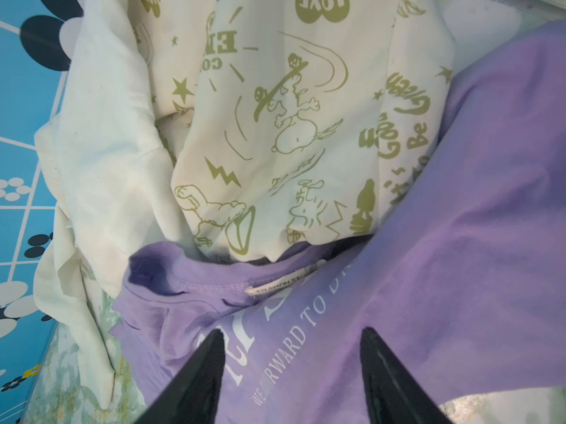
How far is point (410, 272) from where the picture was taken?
0.141 metres
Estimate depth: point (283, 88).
0.135 metres
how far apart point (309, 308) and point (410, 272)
0.065 metres
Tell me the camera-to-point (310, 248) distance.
0.143 metres
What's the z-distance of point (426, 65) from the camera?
0.121 metres
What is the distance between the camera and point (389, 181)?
0.126 metres
